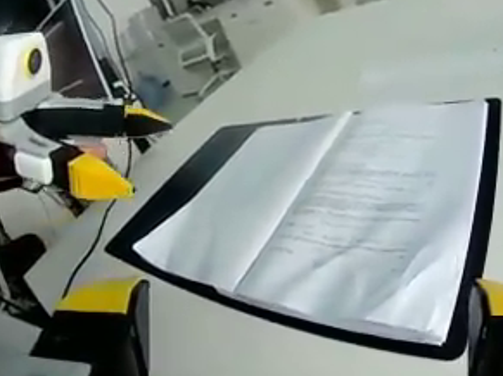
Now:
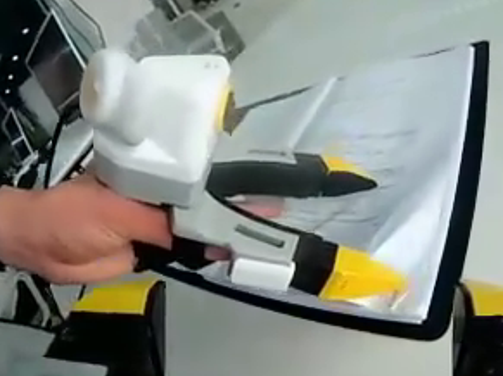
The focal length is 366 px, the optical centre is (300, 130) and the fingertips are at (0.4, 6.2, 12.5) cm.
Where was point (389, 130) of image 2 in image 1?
[408, 170]
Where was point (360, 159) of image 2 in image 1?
[379, 193]
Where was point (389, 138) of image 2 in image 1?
[408, 178]
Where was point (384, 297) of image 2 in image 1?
[404, 320]
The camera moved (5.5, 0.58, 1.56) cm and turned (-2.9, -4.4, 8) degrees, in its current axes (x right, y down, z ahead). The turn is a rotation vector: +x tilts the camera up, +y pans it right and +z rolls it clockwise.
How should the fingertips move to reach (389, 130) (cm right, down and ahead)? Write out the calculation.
In image 1: (408, 170)
Lens distortion: small
Without the rotation = (408, 170) rotated by (2.9, 4.4, -8) degrees = (442, 134)
Parallax in x = 442 - 389 = 53 px
Pixels from centre = 442 - 300 = 142 px
Depth = (focal length * move right - pixels from centre * move ahead) / parallax = (366 * 5.5 - 142 * 1.56) / 53 = (2013 - 221.52) / 53 = 1791.48 / 53 = 33.8 cm
Right of the camera: about 8.4 cm
Down from the camera: about 0.0 cm
Offset = (right, down, depth) - fingertips = (8.4, 0.0, 33.8) - (0.4, 6.2, 12.5) = (8.0, -6.2, 21.3) cm
Between the fingers? no
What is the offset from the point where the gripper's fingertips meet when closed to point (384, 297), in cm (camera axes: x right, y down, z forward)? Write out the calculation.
In image 1: (404, 320)
Lens distortion: too large to triangulate
Depth: about 19.3 cm
Right of the camera: about 4.9 cm
Down from the camera: about 9.7 cm
Offset = (right, down, depth) - fingertips = (4.9, 9.7, 19.3) - (0.4, 6.2, 12.5) = (4.5, 3.5, 6.8) cm
Between the fingers? no
